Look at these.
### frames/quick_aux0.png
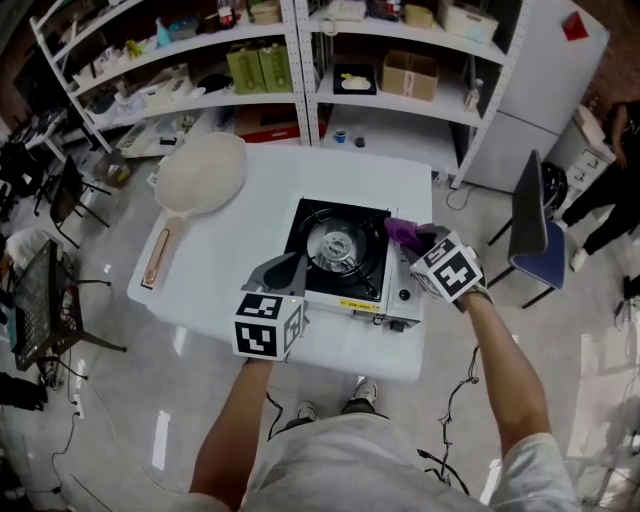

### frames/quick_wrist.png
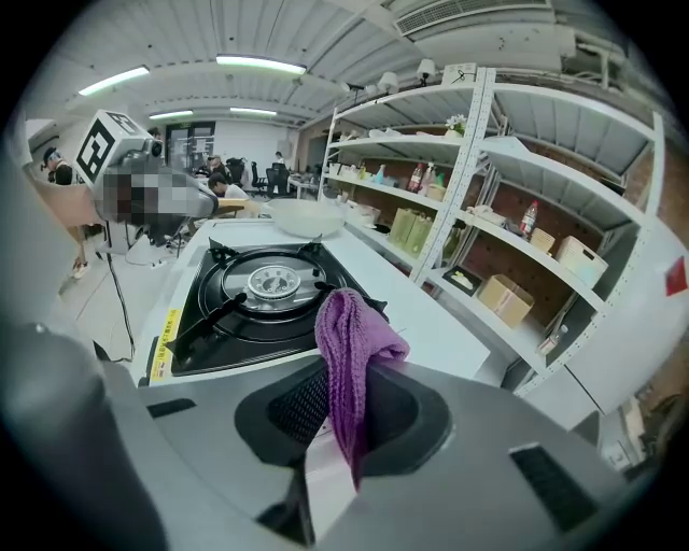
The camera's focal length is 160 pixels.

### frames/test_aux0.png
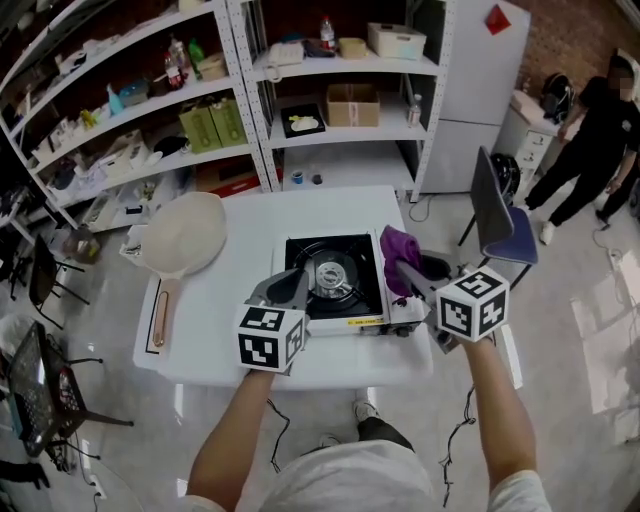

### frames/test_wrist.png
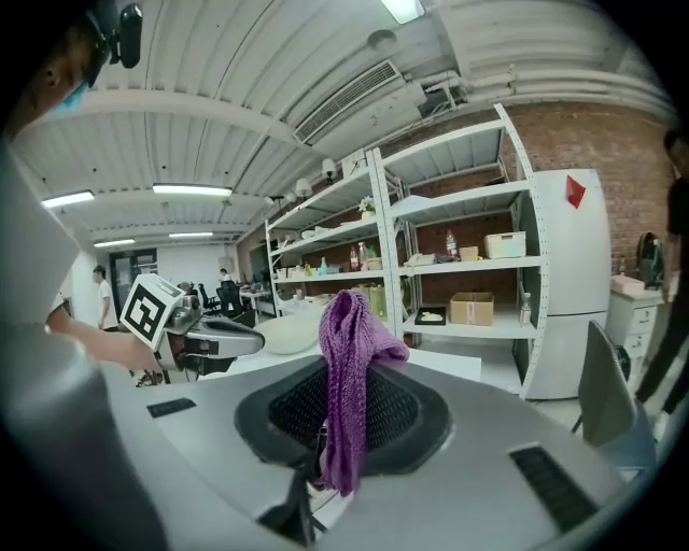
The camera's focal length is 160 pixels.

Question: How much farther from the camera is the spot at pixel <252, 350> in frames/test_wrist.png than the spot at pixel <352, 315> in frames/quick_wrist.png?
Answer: 10.4 cm

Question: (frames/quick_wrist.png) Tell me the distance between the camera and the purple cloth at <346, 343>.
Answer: roughly 9.3 cm

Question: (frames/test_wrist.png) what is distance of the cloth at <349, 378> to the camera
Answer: roughly 8.3 cm

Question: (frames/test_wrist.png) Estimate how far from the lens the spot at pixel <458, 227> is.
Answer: roughly 134.6 cm

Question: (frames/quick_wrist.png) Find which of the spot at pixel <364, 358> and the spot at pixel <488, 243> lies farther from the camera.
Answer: the spot at pixel <488, 243>

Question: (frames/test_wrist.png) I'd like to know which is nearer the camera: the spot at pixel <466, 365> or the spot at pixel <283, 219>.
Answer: the spot at pixel <466, 365>

